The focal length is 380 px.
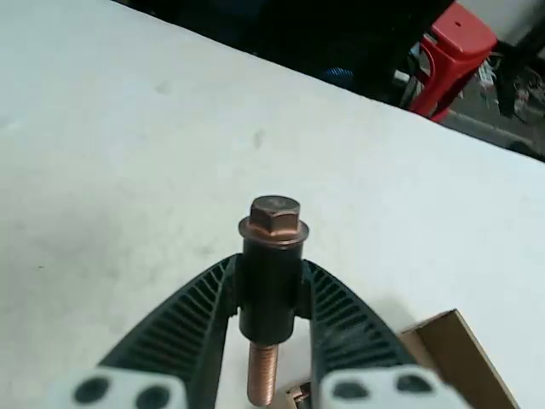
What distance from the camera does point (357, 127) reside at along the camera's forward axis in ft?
1.469

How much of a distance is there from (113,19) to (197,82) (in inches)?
5.32

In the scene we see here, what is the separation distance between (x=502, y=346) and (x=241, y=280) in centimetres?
32.0

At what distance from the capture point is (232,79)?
0.443 metres

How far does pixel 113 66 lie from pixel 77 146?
116mm

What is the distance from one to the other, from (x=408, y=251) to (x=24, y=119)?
0.376 meters

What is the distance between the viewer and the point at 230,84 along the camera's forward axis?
437 millimetres

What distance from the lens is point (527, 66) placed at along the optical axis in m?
2.091

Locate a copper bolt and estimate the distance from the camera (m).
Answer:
[274,219], 0.118 m

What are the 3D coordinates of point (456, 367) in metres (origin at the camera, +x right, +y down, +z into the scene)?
(0.138, 0.128, 0.302)

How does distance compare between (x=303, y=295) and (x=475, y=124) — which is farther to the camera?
(x=475, y=124)

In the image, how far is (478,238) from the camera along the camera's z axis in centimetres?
40.2

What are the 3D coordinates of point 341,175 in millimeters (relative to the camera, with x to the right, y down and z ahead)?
(63, -30, 400)

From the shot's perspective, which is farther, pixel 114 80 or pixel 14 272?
pixel 114 80

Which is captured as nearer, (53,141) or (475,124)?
(53,141)

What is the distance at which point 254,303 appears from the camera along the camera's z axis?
12.7cm

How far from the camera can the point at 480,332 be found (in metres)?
0.346

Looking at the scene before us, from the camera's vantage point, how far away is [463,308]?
355mm
